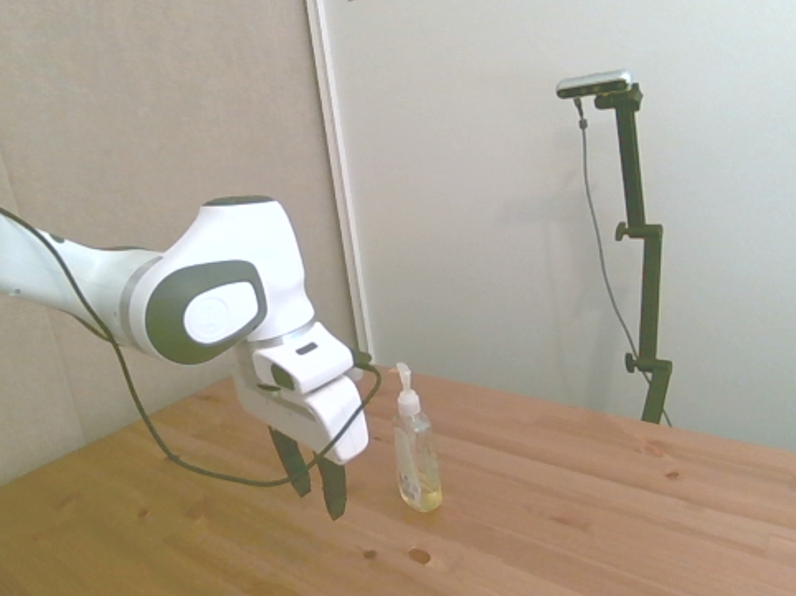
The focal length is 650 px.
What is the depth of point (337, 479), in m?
0.670
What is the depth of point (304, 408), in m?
0.634
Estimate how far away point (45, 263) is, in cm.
55.9
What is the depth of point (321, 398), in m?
0.594
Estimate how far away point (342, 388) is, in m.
0.607
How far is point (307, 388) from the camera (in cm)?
58.7
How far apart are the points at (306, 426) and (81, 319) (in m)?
0.235
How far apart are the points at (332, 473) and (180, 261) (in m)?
0.269
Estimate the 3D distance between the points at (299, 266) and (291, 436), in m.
0.215
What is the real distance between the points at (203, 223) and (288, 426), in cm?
23.2
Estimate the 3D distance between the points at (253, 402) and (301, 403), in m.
0.109
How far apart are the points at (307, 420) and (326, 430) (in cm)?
3.9
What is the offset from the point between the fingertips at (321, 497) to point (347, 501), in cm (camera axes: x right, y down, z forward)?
3.1, -0.7, -3.0
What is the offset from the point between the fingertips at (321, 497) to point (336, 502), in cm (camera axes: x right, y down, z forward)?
2.0, -0.9, -4.2
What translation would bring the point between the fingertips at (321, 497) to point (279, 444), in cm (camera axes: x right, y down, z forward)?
-4.7, -5.7, 0.7
